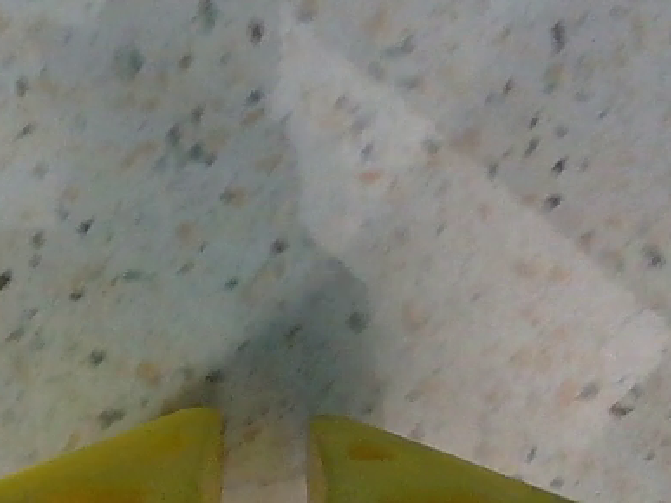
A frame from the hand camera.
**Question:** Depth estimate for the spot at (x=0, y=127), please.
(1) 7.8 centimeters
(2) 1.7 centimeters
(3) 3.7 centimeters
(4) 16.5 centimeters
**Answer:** 1

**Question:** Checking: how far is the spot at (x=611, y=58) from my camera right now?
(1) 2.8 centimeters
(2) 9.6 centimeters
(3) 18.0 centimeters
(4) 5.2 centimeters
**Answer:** 2

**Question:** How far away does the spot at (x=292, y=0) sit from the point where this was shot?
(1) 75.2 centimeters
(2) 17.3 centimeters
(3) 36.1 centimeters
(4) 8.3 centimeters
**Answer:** 4

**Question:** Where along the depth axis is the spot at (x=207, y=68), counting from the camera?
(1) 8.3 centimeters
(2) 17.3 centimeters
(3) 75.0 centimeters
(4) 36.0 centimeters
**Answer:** 1

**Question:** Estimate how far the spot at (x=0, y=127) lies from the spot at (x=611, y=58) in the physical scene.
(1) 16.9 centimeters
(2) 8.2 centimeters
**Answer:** 2

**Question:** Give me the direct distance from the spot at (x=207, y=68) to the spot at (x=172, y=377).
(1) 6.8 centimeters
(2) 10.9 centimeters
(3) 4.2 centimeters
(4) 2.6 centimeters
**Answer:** 3

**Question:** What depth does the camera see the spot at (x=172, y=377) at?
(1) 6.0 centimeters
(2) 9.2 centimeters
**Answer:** 2

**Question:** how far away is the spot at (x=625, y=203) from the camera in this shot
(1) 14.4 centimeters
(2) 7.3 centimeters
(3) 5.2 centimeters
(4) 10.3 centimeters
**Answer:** 4

